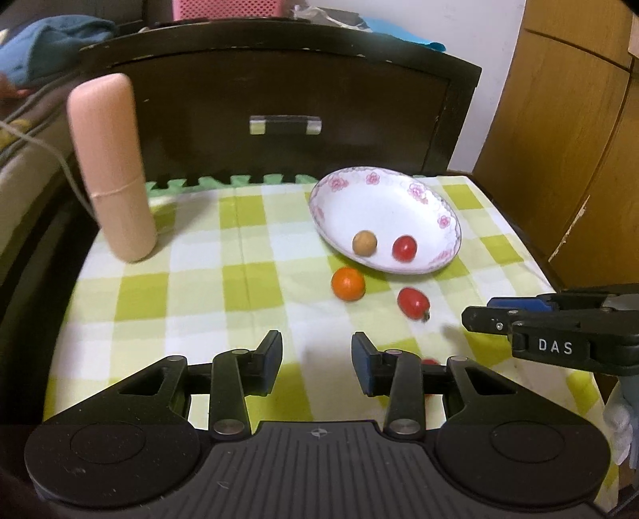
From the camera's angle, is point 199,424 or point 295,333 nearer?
point 199,424

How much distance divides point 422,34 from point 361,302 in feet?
2.514

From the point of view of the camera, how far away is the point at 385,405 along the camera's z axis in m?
0.224

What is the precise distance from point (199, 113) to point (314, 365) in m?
0.323

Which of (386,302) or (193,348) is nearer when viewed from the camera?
(193,348)

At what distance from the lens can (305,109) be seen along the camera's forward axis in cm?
34.7

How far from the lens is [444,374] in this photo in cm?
9.3

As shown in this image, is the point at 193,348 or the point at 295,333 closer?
the point at 193,348

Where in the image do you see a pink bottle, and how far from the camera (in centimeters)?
(109, 168), 19.3 centimeters

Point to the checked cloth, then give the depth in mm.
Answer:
[199, 279], 279 mm

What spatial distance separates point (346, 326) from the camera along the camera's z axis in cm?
27.0

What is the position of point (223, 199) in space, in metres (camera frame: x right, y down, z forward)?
(-0.122, -0.091, 0.362)

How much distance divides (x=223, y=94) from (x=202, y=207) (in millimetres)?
146

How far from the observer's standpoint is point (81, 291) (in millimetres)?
239

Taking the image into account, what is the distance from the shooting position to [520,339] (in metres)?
0.132

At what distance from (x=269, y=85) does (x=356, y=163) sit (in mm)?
173

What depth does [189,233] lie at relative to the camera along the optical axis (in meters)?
0.318

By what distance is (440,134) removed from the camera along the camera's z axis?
400 millimetres

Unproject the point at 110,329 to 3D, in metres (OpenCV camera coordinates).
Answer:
(-0.193, 0.054, 0.223)
